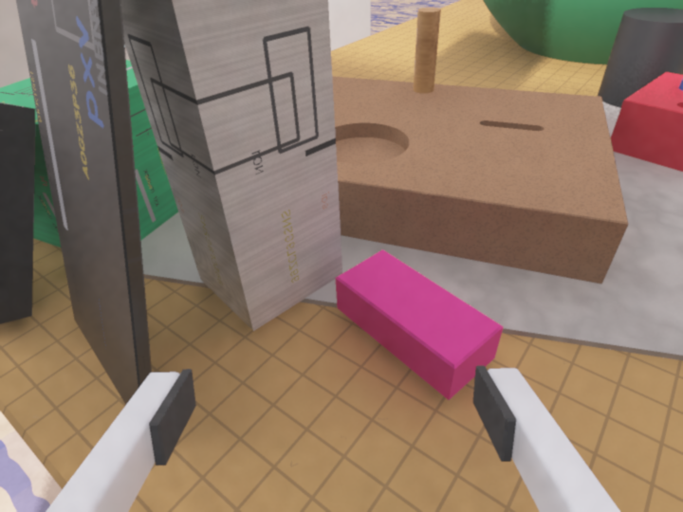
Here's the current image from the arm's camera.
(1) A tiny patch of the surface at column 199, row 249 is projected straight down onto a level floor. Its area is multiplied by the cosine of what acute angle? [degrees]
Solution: 90 deg
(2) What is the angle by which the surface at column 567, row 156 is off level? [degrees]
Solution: 0 deg
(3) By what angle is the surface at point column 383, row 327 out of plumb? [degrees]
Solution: 0 deg
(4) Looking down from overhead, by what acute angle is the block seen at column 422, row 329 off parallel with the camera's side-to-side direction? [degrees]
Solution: 50 deg
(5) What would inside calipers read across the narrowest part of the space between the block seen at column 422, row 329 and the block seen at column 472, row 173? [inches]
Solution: 1.0 in
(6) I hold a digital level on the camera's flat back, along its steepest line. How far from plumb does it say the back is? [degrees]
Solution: 39 deg
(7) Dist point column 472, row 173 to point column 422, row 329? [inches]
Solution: 3.3 in
